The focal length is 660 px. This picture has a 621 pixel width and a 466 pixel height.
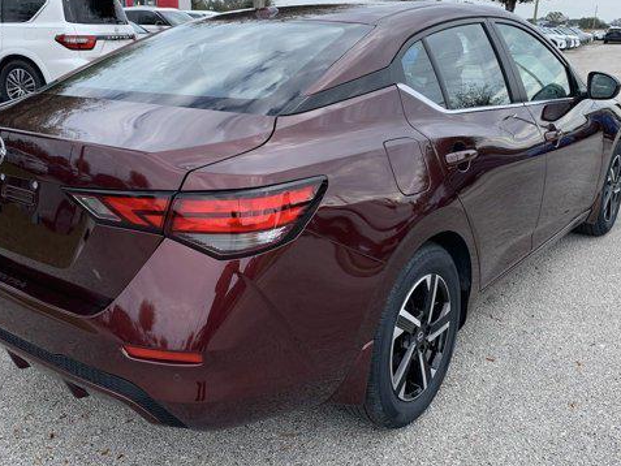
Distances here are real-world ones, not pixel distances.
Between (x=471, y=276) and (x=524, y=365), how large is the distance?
23.9 inches

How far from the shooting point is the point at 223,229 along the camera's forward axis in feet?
5.82

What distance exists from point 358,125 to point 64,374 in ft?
4.04

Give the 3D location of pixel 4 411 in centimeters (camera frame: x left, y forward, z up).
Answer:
(122, 260, -71)

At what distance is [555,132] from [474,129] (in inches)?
37.6

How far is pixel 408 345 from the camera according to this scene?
8.17 feet

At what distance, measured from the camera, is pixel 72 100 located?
2.41m

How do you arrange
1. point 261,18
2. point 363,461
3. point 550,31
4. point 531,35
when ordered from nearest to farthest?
point 363,461, point 261,18, point 531,35, point 550,31

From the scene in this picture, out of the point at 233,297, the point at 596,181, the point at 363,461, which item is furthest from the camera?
the point at 596,181

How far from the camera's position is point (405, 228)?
2228 millimetres

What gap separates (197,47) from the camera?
9.27ft

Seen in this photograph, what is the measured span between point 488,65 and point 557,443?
1683 mm

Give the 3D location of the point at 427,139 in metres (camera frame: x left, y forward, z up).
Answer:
(-0.43, 2.42, 0.34)

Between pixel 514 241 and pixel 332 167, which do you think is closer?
pixel 332 167

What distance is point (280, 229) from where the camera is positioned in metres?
1.84

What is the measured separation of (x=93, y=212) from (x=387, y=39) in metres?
1.30

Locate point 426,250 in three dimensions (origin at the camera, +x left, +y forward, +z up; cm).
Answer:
(-42, 244, -6)

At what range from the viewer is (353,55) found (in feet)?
7.79

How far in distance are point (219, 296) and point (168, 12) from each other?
14.9 metres

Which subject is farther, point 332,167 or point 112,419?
point 112,419

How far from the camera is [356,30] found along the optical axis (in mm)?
2573

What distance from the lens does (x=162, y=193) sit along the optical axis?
179 cm

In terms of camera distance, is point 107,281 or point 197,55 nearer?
point 107,281
